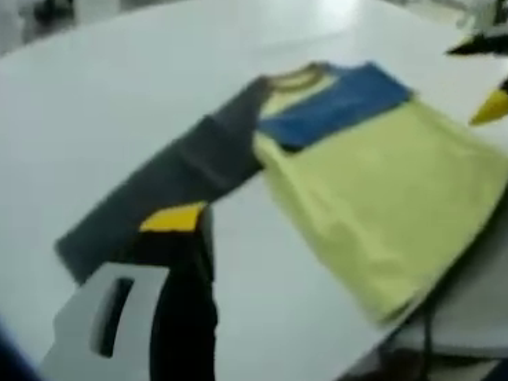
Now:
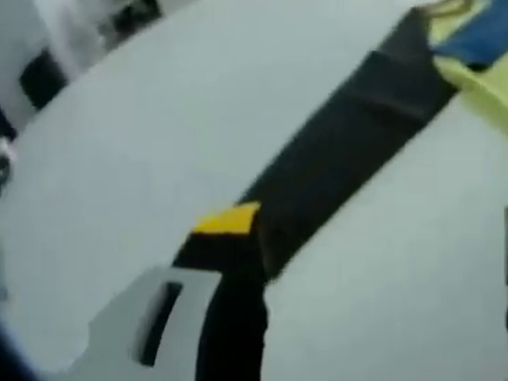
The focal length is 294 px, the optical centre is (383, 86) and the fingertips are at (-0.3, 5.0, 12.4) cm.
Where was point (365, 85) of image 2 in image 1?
[191, 146]
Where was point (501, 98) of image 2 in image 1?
[296, 184]
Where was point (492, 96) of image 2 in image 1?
[287, 181]
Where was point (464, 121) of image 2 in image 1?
[260, 198]
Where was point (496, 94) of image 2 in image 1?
[292, 179]
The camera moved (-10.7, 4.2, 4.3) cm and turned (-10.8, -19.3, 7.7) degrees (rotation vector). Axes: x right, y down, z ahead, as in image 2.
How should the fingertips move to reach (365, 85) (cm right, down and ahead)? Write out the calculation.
Same point in image 1: (191, 146)
Lens distortion: too large to triangulate
Depth ≈ 37.3 cm
Right of the camera = (x − centre x) × depth / focal length = (365 − 383) × 37.3 / 294 = -2.3 cm
Down from the camera = (y − centre y) × depth / focal length = (85 − 86) × 37.3 / 294 = -0.1 cm
From the fingertips = (right, down, depth) − fingertips = (-2.3, -0.1, 37.3) − (-0.3, 5.0, 12.4) = (-2.0, -5.1, 24.9) cm
Between the fingers? no
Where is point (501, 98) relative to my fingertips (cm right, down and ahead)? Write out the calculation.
Same point in image 1: (296, 184)
Lens distortion: too large to triangulate
Depth ≈ 30.6 cm
Right of the camera ≈ 13.0 cm
Down from the camera ≈ 1.3 cm
From the fingertips = (right, down, depth) − fingertips = (13.0, 1.3, 30.6) − (-0.3, 5.0, 12.4) = (13.3, -3.7, 18.2) cm
Between the fingers? no
